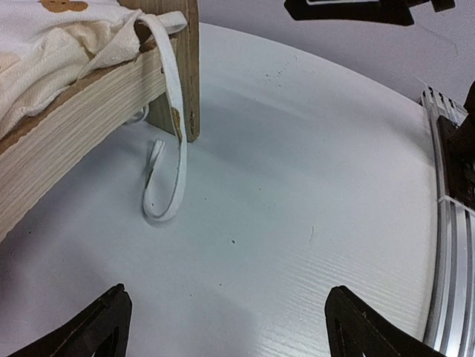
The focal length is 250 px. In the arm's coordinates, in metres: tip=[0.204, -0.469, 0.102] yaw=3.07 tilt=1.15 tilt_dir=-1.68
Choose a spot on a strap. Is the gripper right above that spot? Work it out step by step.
Strap: pixel (171, 22)
Going straight down, the gripper lands at: (219, 328)
Gap right in the picture ≈ -0.048 m
Gap up in the picture ≈ 0.165 m
Picture right, in the arm's axes = (cos(yaw), sin(yaw)) = (cos(3.07), sin(3.07)) = (-0.997, 0.072)
Picture up, in the arm's axes = (-sin(yaw), cos(yaw)) = (-0.072, -0.997)
Move = gap right * picture right + gap up * picture up = -0.048 * (-0.997, 0.072) + 0.165 * (-0.072, -0.997) = (0.036, -0.168) m
New position = tip + move = (0.204, -0.469) + (0.036, -0.168) = (0.240, -0.637) m
Length of the move = sqrt(0.036^2 + (-0.168)^2) = 0.172 m
Lined up (within 0.02 m)? 0.172 >= 0.02, so no
